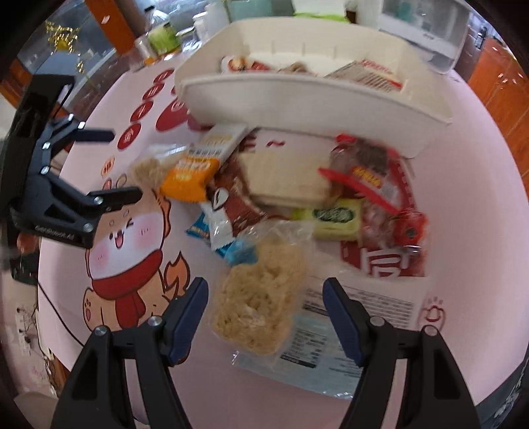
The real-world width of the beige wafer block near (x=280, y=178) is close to 7.6cm.
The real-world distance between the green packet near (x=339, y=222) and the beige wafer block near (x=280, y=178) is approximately 6.4cm.
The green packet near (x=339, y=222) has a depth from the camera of 16.4cm.
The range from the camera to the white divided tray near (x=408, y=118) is 12.9cm.
